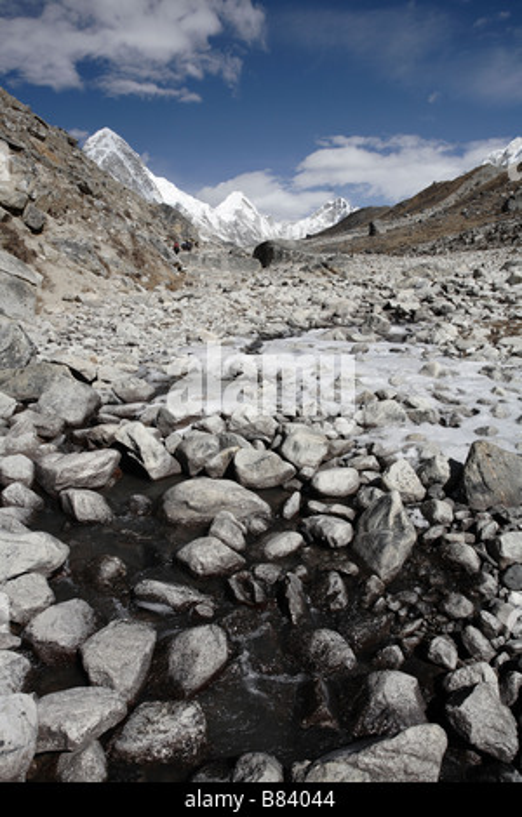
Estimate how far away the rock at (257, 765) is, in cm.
347.3
